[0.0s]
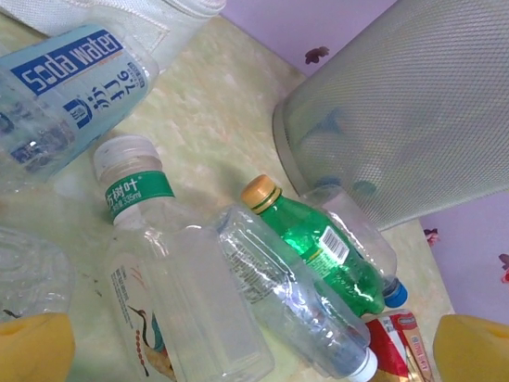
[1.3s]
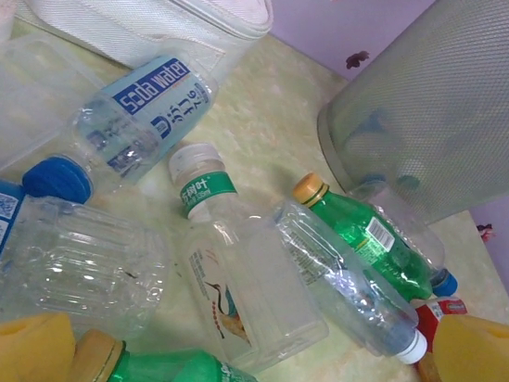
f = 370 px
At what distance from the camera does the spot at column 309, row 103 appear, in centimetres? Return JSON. {"answer_cm": 50}
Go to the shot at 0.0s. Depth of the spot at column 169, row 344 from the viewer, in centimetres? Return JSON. {"answer_cm": 17}
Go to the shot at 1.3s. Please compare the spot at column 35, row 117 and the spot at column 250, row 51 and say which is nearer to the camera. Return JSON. {"answer": "spot at column 35, row 117"}
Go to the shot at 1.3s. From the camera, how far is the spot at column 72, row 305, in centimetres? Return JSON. {"answer_cm": 15}
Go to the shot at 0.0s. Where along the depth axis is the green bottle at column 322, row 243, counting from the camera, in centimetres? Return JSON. {"answer_cm": 30}
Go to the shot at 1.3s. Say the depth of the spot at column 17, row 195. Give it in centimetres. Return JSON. {"answer_cm": 16}
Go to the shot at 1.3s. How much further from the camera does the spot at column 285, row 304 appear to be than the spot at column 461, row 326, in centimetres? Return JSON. {"answer_cm": 14}
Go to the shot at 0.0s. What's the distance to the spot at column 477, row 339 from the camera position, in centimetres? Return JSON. {"answer_cm": 8}
